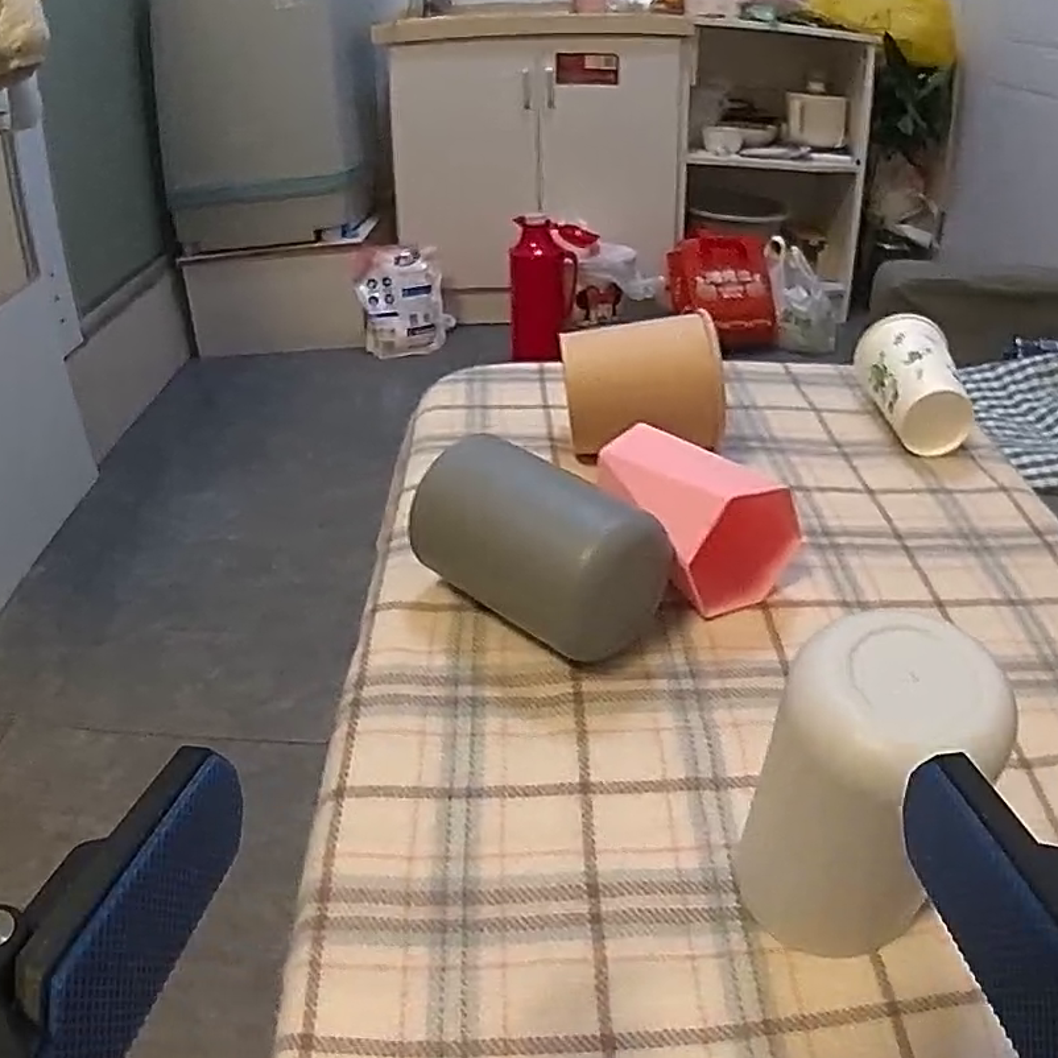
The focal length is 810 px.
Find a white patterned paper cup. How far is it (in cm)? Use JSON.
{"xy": [918, 384], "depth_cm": 47.4}
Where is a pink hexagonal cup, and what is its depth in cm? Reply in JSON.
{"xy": [714, 516], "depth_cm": 34.2}
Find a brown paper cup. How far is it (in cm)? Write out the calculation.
Position in the image: (644, 384)
Edges: (565, 395), (724, 380)
Size in pixels = √((724 − 565)² + (395 − 380)²) = 160 px
True size ≈ 8.9 cm
Distance from the camera = focal length × true size / size in pixels = 810 × 8.9 / 160 = 45.1 cm
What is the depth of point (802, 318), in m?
1.849
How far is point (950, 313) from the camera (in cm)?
107.4
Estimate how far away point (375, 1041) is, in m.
0.209
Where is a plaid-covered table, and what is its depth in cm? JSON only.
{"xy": [549, 1011], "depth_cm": 22.0}
